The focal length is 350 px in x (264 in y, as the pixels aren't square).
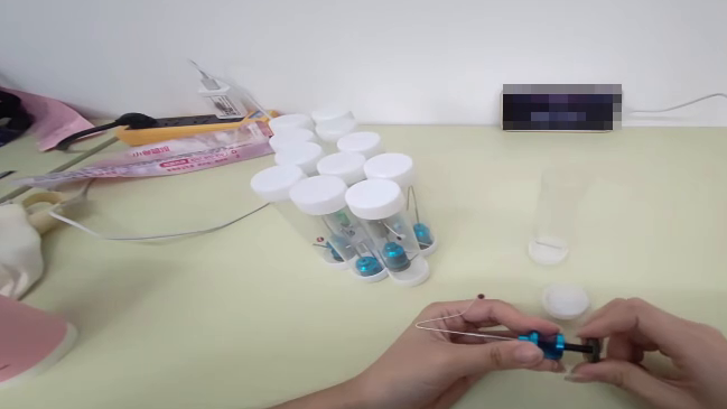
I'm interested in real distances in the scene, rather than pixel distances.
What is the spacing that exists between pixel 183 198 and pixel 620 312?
1.625ft

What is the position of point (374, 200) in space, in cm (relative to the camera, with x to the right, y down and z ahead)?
(0.8, -0.3, 22.2)

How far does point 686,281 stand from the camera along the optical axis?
0.786 feet

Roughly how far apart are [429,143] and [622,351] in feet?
1.132

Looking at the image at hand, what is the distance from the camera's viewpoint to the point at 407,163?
244mm

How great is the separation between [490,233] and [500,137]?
187mm

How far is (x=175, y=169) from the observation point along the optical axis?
553 millimetres

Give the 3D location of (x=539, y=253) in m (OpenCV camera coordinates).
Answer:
(0.154, 0.059, 0.285)

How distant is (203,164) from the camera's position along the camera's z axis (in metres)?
0.555

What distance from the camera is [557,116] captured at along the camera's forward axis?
15.87 inches

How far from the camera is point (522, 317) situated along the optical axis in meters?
0.197

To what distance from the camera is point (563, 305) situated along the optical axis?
9.43 inches

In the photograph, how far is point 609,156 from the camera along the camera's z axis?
0.342 m

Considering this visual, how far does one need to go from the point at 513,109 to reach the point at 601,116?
4.44 inches

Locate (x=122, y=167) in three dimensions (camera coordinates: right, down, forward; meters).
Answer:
(-0.279, -0.060, 0.552)

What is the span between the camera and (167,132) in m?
0.630
